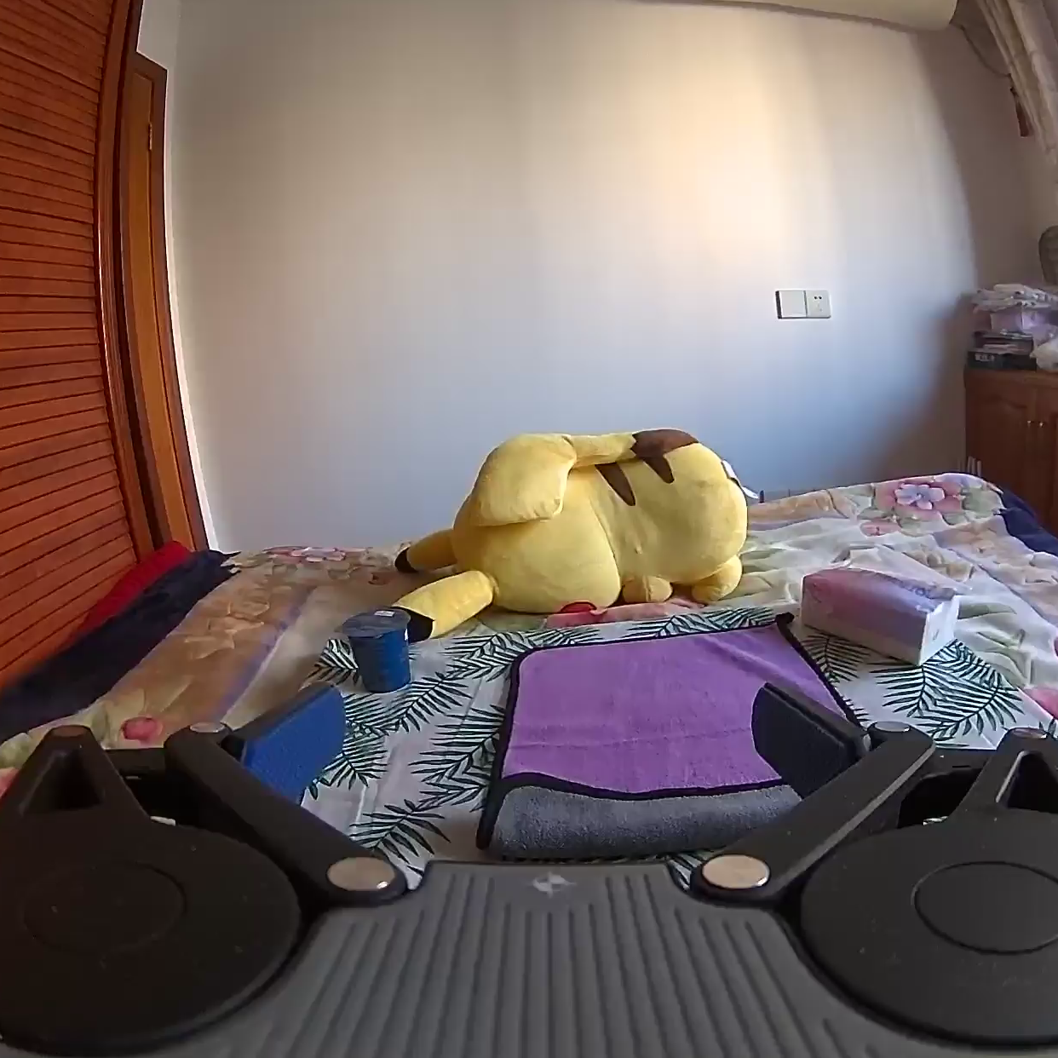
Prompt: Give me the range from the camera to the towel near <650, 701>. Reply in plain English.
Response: Roughly 53.0cm from the viewpoint.

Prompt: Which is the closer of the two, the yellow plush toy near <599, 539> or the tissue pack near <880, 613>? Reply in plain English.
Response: The closer one is the tissue pack.

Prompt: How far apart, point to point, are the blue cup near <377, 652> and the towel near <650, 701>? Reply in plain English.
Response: The distance is about 25.7cm.

